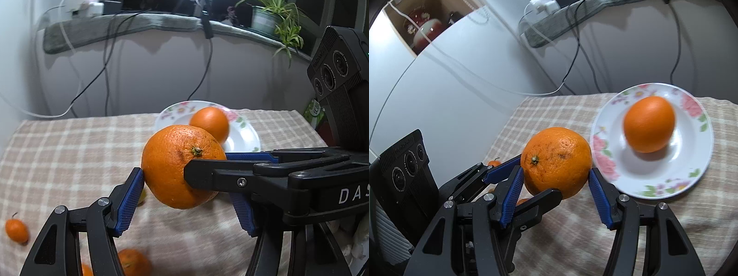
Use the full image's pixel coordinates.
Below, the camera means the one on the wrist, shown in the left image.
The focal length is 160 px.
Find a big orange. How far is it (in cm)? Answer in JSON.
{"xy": [182, 166], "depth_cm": 10.4}
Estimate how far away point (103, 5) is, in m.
0.272
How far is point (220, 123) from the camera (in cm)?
22.7
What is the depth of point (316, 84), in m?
0.109
